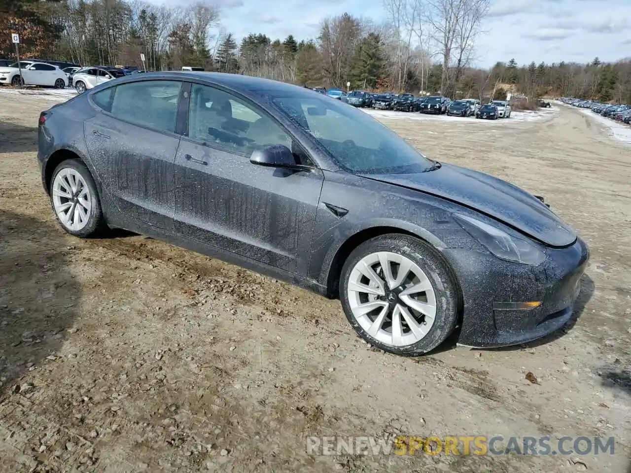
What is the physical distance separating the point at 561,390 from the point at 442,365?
668 millimetres

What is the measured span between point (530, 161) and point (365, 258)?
38.0ft

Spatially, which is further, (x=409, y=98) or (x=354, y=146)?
(x=409, y=98)

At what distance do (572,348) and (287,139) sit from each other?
240 centimetres

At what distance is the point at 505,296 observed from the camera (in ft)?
8.51

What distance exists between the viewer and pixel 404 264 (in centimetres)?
273

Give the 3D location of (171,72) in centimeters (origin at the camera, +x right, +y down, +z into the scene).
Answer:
(-120, -137, 383)

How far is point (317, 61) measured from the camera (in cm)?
7962

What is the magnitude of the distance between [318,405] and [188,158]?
2.01 metres

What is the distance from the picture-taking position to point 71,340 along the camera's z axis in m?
2.69

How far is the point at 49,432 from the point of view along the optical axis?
2010 millimetres

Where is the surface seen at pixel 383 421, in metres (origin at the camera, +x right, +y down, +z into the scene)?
(0.34, 0.92, 2.28)

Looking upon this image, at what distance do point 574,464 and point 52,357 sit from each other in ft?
8.82

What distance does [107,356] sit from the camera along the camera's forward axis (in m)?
2.57

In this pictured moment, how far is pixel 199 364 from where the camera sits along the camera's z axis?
8.48 feet

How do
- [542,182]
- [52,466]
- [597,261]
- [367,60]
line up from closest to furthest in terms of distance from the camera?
[52,466] → [597,261] → [542,182] → [367,60]

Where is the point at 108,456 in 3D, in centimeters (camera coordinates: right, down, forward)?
(-87, 92, 192)

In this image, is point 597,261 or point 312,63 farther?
point 312,63

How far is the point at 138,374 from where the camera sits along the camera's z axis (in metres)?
2.45

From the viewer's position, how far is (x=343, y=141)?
11.0 feet

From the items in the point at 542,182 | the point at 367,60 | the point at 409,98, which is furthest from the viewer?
the point at 367,60

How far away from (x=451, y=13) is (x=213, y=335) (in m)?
69.2
